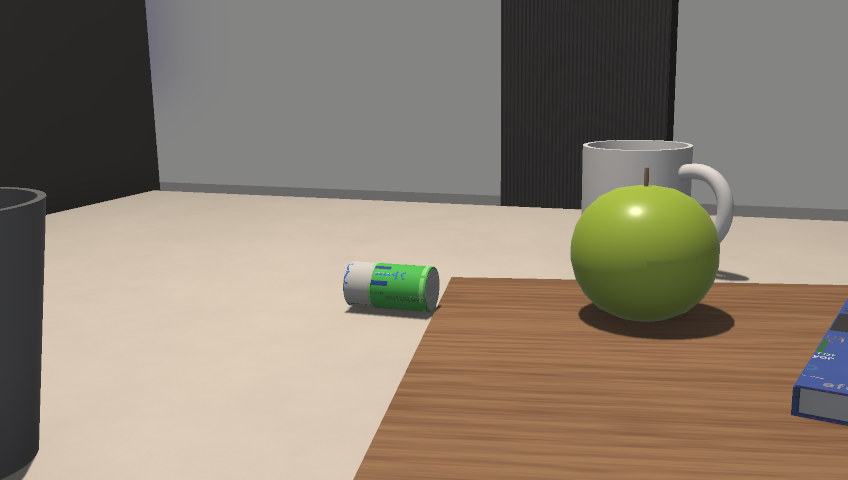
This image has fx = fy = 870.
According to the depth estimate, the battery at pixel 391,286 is 49 cm from the camera.
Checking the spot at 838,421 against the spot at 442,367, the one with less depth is the spot at 838,421.
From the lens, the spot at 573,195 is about 192 cm away.
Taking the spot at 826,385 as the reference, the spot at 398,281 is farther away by 15 cm.
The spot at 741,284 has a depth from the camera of 54 cm.
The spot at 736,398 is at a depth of 36 cm.
